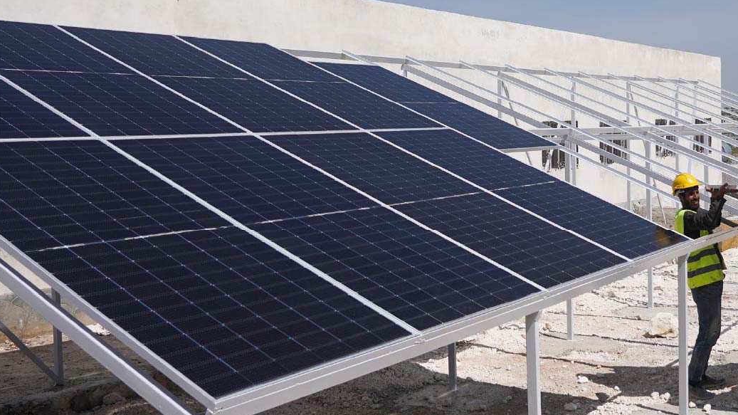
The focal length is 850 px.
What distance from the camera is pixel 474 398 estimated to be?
10.2 metres

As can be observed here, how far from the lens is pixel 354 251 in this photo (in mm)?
5967

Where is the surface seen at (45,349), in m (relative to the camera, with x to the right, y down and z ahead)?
(-4.73, 2.08, 13.24)

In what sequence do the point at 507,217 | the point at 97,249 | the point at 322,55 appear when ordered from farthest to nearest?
the point at 322,55
the point at 507,217
the point at 97,249

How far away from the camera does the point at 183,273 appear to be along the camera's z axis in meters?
5.08

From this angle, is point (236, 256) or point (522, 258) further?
point (522, 258)

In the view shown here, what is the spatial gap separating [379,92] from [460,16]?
11425 mm

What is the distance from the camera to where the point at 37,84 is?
764 centimetres

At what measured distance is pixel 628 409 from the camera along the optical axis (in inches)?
370

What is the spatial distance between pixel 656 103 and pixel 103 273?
20.0 metres

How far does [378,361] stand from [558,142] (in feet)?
24.2

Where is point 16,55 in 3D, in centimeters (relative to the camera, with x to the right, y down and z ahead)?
(-330, -144, 833)

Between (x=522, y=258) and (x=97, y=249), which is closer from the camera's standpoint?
(x=97, y=249)

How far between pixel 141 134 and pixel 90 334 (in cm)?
288

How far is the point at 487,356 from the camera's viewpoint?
11999mm

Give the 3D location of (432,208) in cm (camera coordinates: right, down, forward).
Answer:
(54, 1, 719)

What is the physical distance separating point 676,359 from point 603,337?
171 cm

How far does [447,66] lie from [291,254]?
1139 centimetres

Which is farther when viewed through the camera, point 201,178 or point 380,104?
point 380,104

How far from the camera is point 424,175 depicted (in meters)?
7.98

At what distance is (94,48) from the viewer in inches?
370

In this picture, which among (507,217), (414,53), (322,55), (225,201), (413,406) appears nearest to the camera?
(225,201)

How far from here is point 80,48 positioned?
9.21 metres
